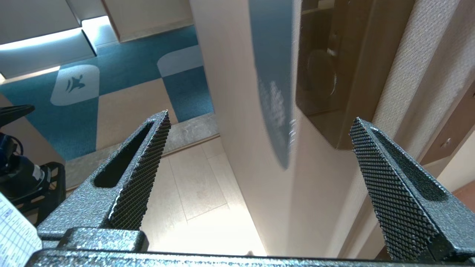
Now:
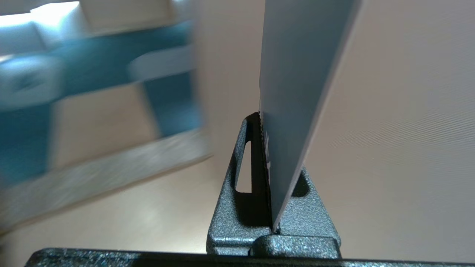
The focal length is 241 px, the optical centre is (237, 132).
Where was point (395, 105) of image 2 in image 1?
[250, 43]
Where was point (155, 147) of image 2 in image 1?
[176, 128]
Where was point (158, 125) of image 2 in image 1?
[179, 111]
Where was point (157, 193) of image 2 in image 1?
[177, 164]
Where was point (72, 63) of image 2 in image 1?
[110, 65]
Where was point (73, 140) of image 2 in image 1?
[112, 126]
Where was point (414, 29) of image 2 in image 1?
out of view
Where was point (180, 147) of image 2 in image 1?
[197, 127]
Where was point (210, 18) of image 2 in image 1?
[199, 12]
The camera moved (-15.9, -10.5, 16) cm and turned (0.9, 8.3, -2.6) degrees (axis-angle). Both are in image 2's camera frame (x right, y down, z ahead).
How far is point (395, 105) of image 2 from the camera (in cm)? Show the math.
Match in image 1: (250, 43)
Lens distortion: small
Corrected for the turn = (250, 43) rotated by (-0.9, -8.3, 2.6) degrees = (219, 47)
Disparity in x = 219 - 395 = -176 px
Pixels from centre = 219 - 237 = -18 px
Depth = (focal length * move right - pixels from centre * move ahead) / disparity = (241 * (-15.9) - (-18) * 16) / (-176) = (-3831.9 - (-288)) / (-176) = -3543.9 / (-176) = 20.1 cm
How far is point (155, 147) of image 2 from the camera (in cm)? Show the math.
Match in image 1: (176, 128)
Lens distortion: small
Corrected for the turn = (176, 128) rotated by (-0.9, -8.3, 2.6) degrees = (137, 128)
Disparity in y = 128 - 147 = -19 px
Pixels from centre = 128 - 132 = -4 px
Depth = (focal length * move down - pixels from centre * move ahead) / disparity = (241 * (-10.5) - (-4) * 16) / (-19) = (-2530.5 - (-64)) / (-19) = -2466.5 / (-19) = 129.8 cm
